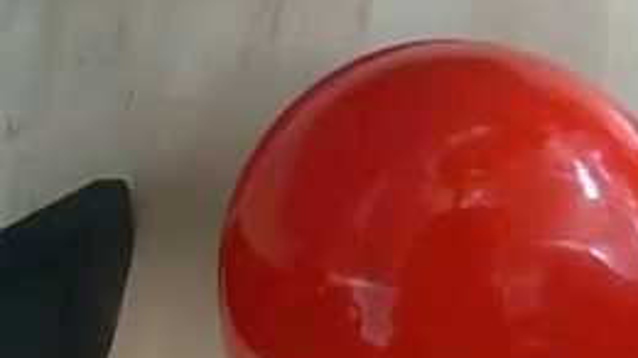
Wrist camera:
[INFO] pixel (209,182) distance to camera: 0.114 m
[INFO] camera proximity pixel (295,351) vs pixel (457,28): pixel (295,351)
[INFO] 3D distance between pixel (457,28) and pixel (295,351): 0.058 m
